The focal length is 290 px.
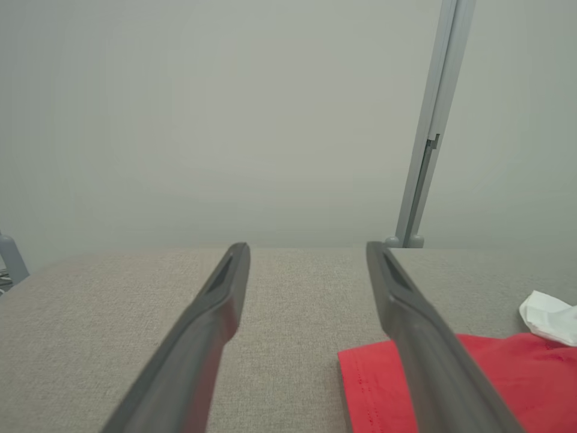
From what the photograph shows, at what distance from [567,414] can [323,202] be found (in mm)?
580

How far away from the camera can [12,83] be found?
0.593 metres

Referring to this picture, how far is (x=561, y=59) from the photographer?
0.586 metres

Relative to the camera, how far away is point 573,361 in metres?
0.204

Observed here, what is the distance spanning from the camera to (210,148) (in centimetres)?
65.7

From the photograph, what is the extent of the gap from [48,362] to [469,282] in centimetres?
45.1

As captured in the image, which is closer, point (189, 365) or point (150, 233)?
point (189, 365)

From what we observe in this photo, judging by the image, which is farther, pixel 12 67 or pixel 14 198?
pixel 14 198

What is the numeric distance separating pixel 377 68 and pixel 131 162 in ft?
1.814

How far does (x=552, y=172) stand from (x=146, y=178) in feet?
3.246

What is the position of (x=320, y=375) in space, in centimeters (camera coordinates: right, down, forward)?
(2.6, 13.2, 23.5)

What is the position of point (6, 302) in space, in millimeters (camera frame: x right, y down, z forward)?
(-325, 99, 348)

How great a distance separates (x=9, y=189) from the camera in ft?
2.233

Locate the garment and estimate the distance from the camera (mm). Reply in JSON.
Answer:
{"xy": [531, 379], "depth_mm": 192}

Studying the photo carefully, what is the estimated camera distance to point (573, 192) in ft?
2.335

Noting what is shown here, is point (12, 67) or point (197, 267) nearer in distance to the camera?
point (197, 267)

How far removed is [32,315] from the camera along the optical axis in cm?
31.7

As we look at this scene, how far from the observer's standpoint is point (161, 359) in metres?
0.063
